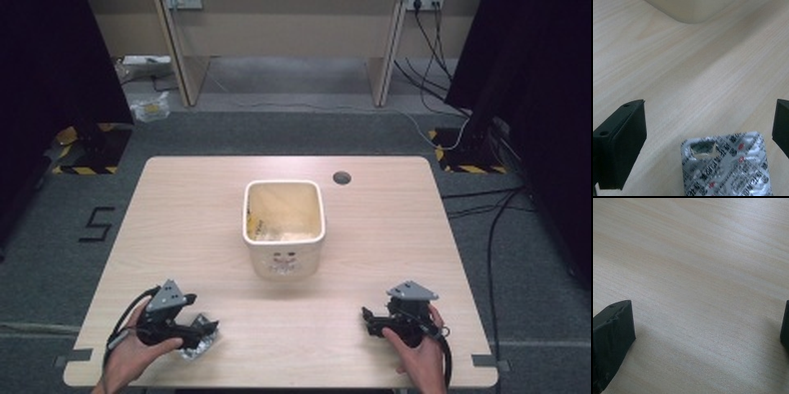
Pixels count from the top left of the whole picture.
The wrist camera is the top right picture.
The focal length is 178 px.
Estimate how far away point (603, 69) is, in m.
0.16
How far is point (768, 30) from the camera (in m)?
0.21
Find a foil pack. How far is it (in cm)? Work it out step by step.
Pixel: (725, 166)
Endpoints: (682, 169), (766, 163)
Size in the image = √((766 - 682)² + (169 - 163)²) = 84 px
Real size ≈ 5.6 cm
Depth = focal length × real size / size in the image = 178 × 5.6 / 84 = 11.9 cm
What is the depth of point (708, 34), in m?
0.20
